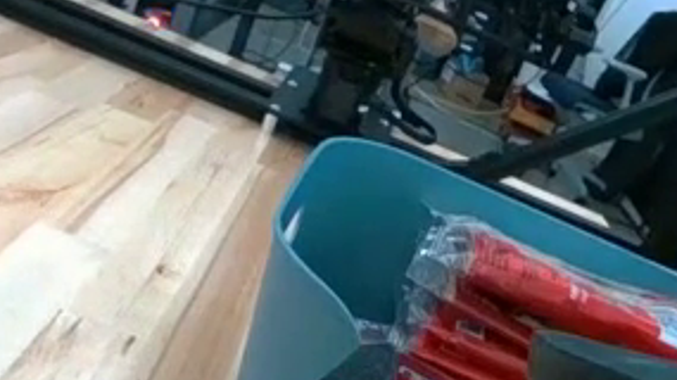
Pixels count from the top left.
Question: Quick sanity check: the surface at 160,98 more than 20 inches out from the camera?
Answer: yep

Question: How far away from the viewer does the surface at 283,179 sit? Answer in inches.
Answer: 27.1 inches

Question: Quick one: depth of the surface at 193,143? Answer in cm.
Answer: 69.4 centimetres

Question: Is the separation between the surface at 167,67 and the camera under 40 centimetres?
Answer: nope

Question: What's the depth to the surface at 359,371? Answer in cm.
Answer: 9.1 centimetres

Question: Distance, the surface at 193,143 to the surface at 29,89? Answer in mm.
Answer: 141 millimetres

